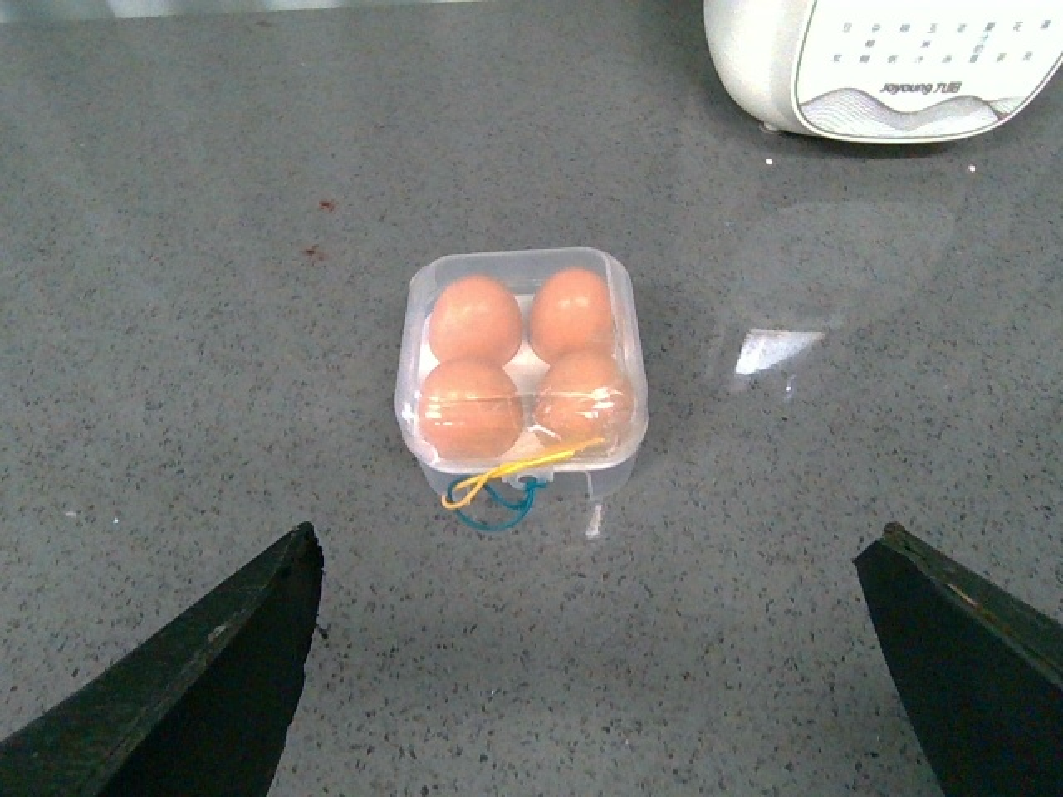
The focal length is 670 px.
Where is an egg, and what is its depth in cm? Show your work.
Location: (474, 322)
Endpoints: (430, 316), (523, 321)
Apparent size = √((523 − 430)² + (321 − 316)²) = 93 px
Actual size ≈ 3.9 cm
Distance = focal length × actual size ÷ apparent size = 670 × 3.9 ÷ 93 = 28.1 cm
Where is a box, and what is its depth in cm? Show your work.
Location: (595, 424)
Endpoints: (399, 373), (643, 373)
Apparent size = 643 − 399 = 244 px
Actual size ≈ 9.6 cm
Distance = focal length × actual size ÷ apparent size = 670 × 9.6 ÷ 244 = 26.4 cm
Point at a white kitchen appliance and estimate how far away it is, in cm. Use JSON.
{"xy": [851, 70], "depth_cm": 38.3}
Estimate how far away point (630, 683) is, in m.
0.244
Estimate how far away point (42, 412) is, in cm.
32.8
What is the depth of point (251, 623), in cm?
7.8
